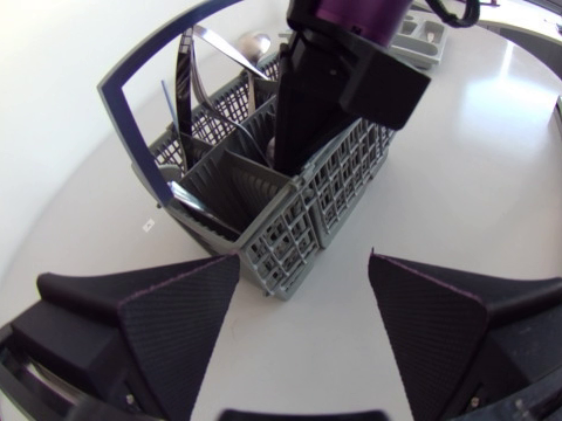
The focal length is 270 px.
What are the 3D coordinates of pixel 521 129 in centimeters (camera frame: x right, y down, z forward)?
(36.4, -11.7, 26.5)

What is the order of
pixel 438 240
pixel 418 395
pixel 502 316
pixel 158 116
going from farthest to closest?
pixel 158 116 → pixel 438 240 → pixel 418 395 → pixel 502 316

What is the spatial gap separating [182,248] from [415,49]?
568 mm

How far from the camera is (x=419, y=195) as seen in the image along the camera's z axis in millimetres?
256

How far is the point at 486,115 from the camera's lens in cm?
29.9

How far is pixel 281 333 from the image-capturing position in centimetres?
21.4

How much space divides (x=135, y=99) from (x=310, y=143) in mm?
641

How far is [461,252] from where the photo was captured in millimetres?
209

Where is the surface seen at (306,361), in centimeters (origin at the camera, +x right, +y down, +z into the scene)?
(1.8, 12.6, 19.5)

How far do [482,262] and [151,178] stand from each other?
0.923 ft

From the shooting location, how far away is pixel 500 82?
0.337 metres

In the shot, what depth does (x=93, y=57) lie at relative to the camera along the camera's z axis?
42.8cm

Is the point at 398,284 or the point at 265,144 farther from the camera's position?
the point at 265,144

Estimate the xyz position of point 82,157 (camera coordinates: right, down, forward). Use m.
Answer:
(-0.492, -0.118, 0.510)

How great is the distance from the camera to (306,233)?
0.185 m

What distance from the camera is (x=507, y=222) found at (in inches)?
8.11

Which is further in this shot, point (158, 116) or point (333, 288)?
point (158, 116)

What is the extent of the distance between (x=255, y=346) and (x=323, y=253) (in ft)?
0.354

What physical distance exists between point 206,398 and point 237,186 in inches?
7.61

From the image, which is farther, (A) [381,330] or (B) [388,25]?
(A) [381,330]

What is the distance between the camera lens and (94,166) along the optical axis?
18.70 inches

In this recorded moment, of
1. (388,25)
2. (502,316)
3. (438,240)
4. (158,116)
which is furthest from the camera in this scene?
(158,116)

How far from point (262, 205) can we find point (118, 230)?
0.263 metres
